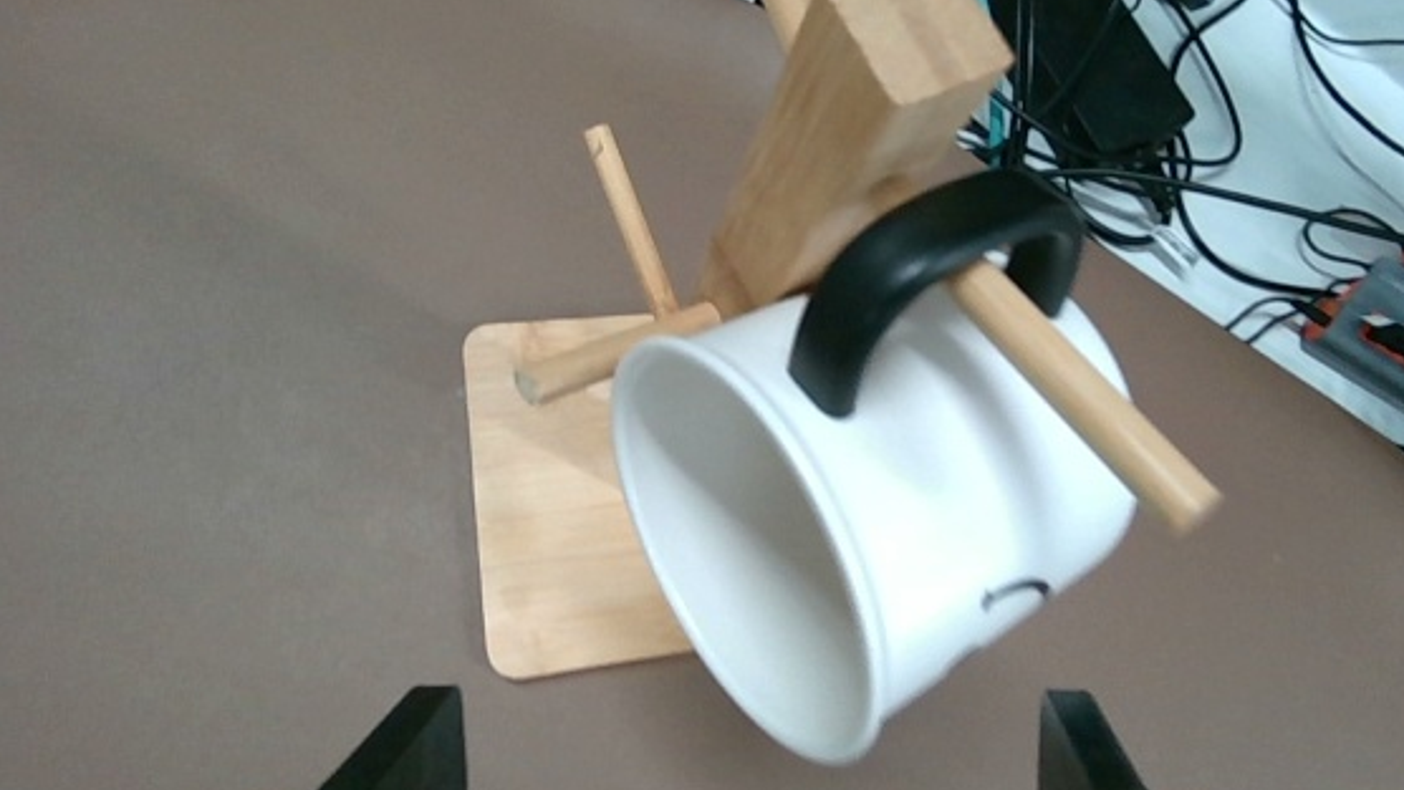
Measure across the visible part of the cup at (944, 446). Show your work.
Actual span ≈ 12.7 cm
Edge pixels: (665, 595), (1111, 359)
Span in the image = √((1111 - 665)² + (595 - 359)²) = 505 px
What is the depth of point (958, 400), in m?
0.190
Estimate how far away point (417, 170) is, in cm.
48.5
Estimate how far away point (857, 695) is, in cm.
20.5
